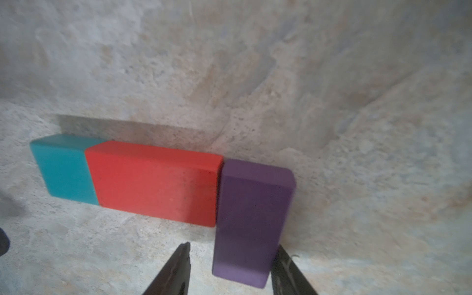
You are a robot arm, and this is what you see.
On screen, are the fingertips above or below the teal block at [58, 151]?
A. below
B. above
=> A. below
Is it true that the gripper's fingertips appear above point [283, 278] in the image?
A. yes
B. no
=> A. yes
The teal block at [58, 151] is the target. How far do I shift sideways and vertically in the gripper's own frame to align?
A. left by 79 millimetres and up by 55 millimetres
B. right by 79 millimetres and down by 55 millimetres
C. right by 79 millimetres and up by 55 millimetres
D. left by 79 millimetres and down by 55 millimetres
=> A. left by 79 millimetres and up by 55 millimetres
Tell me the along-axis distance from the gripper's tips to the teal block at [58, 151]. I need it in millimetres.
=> 5 millimetres
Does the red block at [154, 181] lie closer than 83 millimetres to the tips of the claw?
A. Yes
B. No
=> A. Yes
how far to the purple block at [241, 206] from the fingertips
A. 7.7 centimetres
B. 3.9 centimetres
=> B. 3.9 centimetres
